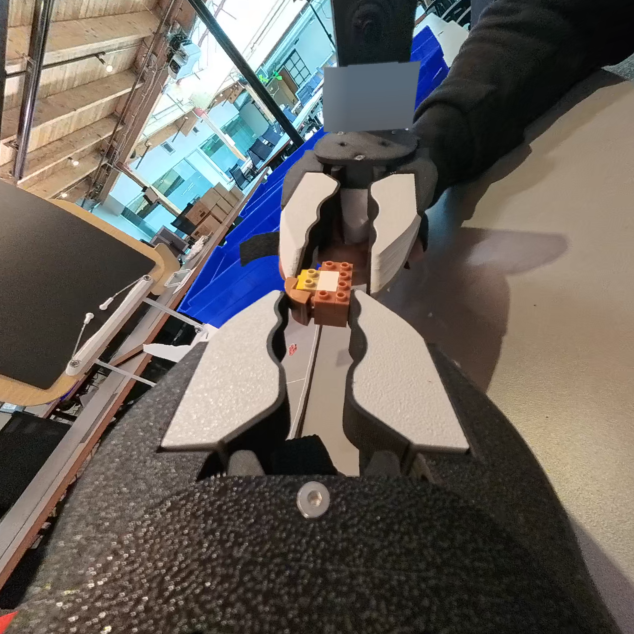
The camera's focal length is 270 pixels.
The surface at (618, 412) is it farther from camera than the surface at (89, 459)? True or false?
False

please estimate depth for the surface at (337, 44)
About 15.7 centimeters from the camera.

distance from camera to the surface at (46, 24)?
I'd estimate 267.0 centimeters.

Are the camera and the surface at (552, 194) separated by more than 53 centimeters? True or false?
False

